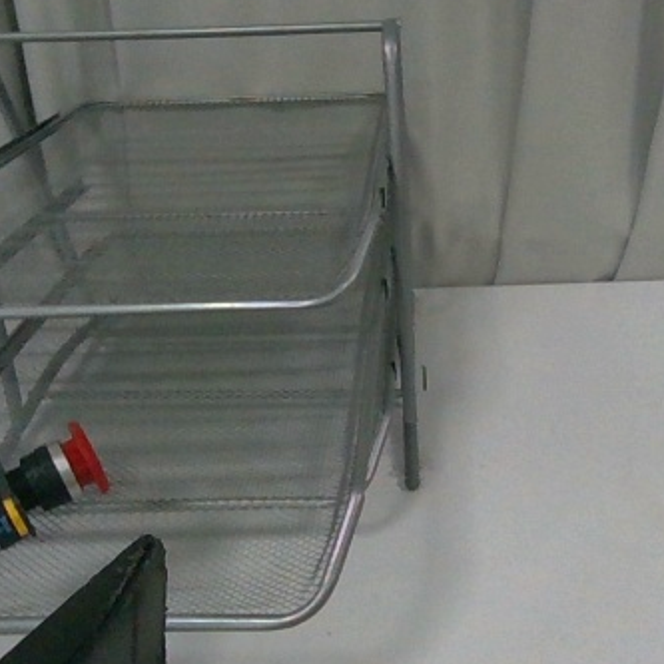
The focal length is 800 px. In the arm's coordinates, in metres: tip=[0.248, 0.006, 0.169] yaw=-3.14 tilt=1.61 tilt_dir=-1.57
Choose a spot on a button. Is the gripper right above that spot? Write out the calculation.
Button: pixel (2, 497)
Where the gripper would land: below the image
Offset right in the image ≈ -0.185 m
Offset up in the image ≈ 0.197 m
Image right, in the arm's axes = (cos(yaw), sin(yaw)) = (cos(-3.14), sin(-3.14)) = (-1.000, -0.002)
Image up, in the arm's axes = (-sin(yaw), cos(yaw)) = (0.002, -1.000)
Move = offset right · image right + offset up · image up = -0.185 · (-1.000, -0.002) + 0.197 · (0.002, -1.000) = (0.185, -0.197) m
New position = tip + move = (0.248, 0.006) + (0.185, -0.197) = (0.433, -0.191) m
Distance to move = √(0.185² + (-0.197)²) = 0.270 m
Lined up (within 0.02 m)? 0.270 ≥ 0.02, so no
